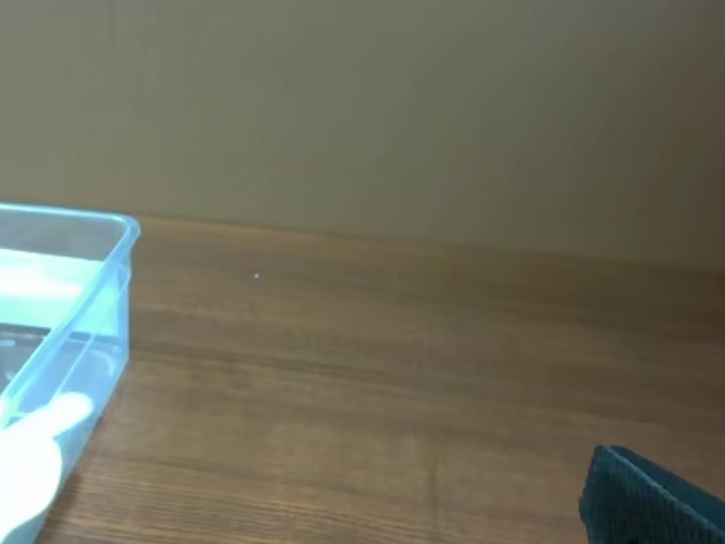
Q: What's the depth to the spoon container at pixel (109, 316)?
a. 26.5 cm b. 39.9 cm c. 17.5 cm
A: b.
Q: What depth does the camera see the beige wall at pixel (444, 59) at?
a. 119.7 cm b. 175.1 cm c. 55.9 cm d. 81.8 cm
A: c.
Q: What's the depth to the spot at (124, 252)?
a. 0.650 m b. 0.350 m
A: b.
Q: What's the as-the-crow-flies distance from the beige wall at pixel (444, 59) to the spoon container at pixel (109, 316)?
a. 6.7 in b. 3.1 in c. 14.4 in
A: c.
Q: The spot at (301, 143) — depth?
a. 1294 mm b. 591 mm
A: b.
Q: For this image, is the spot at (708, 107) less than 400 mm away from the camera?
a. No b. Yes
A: a.
